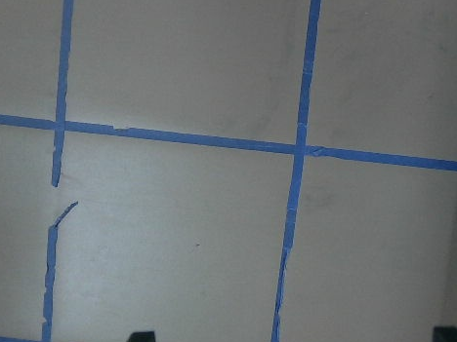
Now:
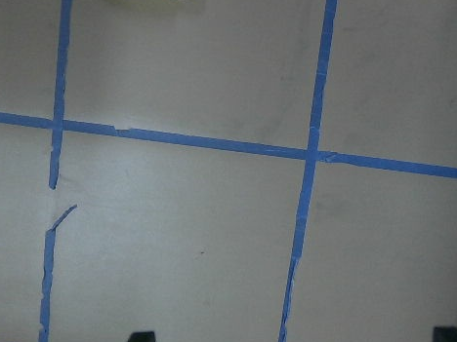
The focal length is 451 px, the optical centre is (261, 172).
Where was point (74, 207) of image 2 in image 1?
[75, 203]
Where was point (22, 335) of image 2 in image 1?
[26, 329]
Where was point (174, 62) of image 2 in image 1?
[169, 65]
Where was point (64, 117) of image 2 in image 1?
[66, 118]
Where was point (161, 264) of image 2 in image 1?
[159, 257]
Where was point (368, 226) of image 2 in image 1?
[355, 216]
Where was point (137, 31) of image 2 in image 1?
[133, 36]
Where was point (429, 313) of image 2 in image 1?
[415, 299]
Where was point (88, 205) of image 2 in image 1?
[89, 201]
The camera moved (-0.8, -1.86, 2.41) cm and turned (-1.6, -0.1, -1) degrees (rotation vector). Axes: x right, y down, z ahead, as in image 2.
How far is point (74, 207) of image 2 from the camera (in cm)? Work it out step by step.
Same point in image 1: (75, 203)
Lens distortion: small
With the camera's turn undone = (75, 203) rotated by (1.6, 0.1, 1) degrees = (76, 187)
Shift in y = 187 - 207 = -20 px
Pixels from centre = 187 - 172 = 15 px
Depth = (focal length × move down - pixels from centre × move ahead) / shift = (451 × (-1.86) - 15 × 2.41) / (-20) = (-838.86 - 36.15) / (-20) = -875.01 / (-20) = 43.8 cm
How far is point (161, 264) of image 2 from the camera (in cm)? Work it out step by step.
Same point in image 1: (159, 257)
Lens distortion: small
With the camera's turn undone = (159, 257) rotated by (1.6, 0.1, 1) degrees = (159, 242)
Shift in y = 242 - 264 = -22 px
Pixels from centre = 242 - 172 = 70 px
Depth = (focal length × move down - pixels from centre × move ahead) / shift = (451 × (-1.86) - 70 × 2.41) / (-22) = (-838.86 - 168.7) / (-22) = -1007.56 / (-22) = 45.8 cm
